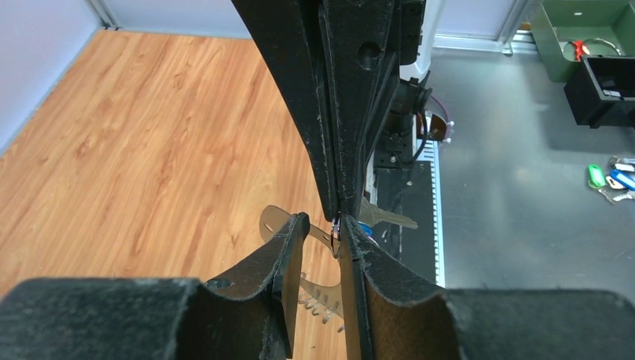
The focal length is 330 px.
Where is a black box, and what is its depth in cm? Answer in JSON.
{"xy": [603, 100], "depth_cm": 57.0}
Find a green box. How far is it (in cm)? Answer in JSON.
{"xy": [570, 20], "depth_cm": 75.8}
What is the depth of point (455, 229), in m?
0.527
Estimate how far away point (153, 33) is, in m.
0.806
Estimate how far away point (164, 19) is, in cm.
83.7
